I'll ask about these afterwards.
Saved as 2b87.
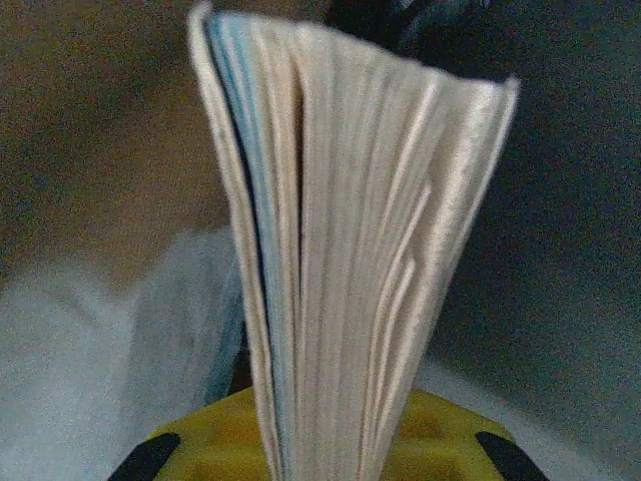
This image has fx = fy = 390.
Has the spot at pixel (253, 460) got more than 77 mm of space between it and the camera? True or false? false
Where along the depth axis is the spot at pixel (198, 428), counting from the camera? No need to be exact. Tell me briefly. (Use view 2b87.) Estimated at 65 mm.
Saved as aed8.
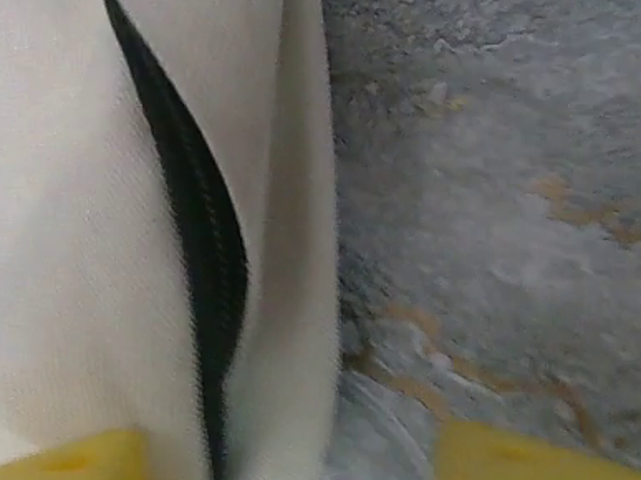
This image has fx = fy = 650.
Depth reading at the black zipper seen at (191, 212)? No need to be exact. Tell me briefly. 91 mm from the camera.
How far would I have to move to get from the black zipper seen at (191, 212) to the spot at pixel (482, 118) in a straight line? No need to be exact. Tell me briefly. Roughly 50 mm.
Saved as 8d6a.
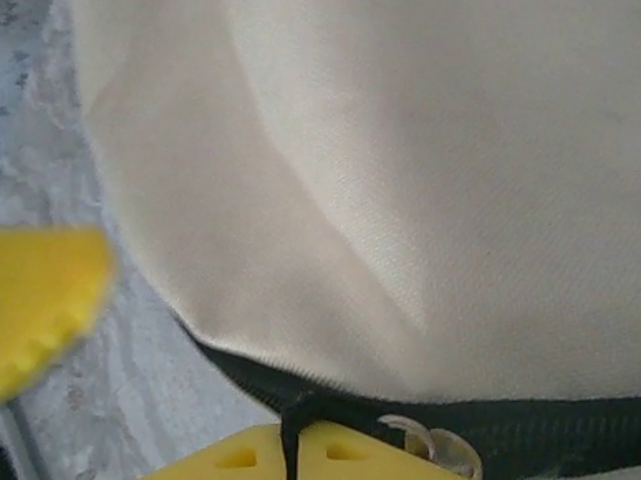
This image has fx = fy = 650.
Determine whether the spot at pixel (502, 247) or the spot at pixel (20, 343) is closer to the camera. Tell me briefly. The spot at pixel (502, 247).
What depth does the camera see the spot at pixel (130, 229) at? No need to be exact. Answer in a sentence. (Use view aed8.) The depth is 94 mm.
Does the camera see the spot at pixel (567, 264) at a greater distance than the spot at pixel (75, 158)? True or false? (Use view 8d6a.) false
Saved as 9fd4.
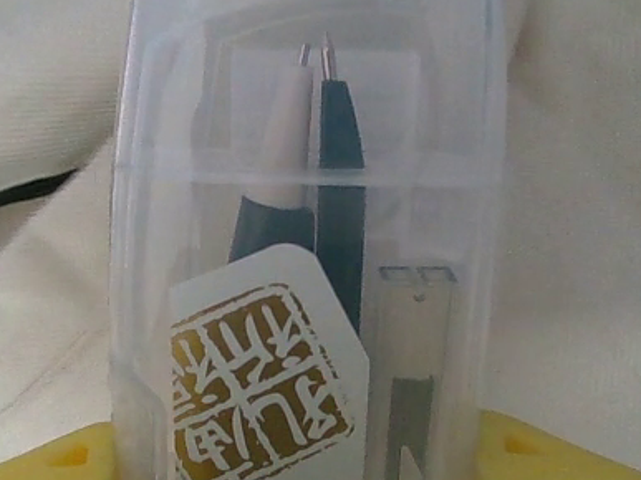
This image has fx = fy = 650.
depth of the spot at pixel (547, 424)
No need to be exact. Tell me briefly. Maybe 157 mm.
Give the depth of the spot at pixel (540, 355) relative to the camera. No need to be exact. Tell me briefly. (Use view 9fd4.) Somewhere near 156 mm.
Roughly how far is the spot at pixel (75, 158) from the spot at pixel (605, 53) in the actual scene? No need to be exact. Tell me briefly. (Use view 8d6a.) Just about 362 mm.
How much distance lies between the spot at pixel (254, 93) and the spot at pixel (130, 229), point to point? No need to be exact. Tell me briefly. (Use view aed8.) Looks like 28 mm.
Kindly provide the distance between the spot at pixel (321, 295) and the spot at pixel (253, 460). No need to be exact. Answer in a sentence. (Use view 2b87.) It's about 28 mm.
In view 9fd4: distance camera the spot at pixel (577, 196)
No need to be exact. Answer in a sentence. It's roughly 150 mm from the lens.
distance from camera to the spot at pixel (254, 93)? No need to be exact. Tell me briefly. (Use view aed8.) 87 mm from the camera.
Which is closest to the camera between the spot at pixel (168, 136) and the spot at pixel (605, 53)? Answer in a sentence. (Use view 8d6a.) I'd say the spot at pixel (605, 53).
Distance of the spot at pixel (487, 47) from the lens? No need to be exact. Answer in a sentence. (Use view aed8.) Its depth is about 105 mm.
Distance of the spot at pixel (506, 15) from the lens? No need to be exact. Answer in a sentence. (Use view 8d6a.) It's roughly 142 mm from the lens.
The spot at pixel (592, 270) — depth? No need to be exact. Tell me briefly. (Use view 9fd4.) 150 mm from the camera.
